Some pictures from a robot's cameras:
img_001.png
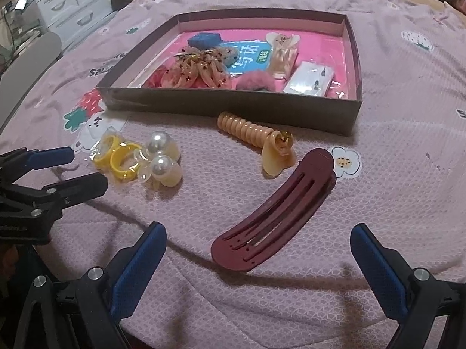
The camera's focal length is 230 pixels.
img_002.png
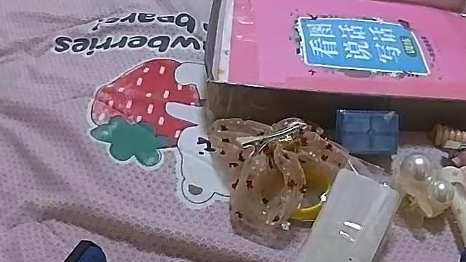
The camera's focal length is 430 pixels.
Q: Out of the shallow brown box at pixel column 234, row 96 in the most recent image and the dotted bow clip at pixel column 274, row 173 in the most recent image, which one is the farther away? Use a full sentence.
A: Out of the shallow brown box at pixel column 234, row 96 in the most recent image and the dotted bow clip at pixel column 274, row 173 in the most recent image, the one further from the camera is the shallow brown box.
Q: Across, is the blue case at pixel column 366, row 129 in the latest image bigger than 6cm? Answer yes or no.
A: no
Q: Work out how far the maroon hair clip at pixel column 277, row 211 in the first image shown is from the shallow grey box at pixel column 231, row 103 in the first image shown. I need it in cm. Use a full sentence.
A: As the crow flies, the maroon hair clip at pixel column 277, row 211 in the first image shown to the shallow grey box at pixel column 231, row 103 in the first image shown is 10.3cm.
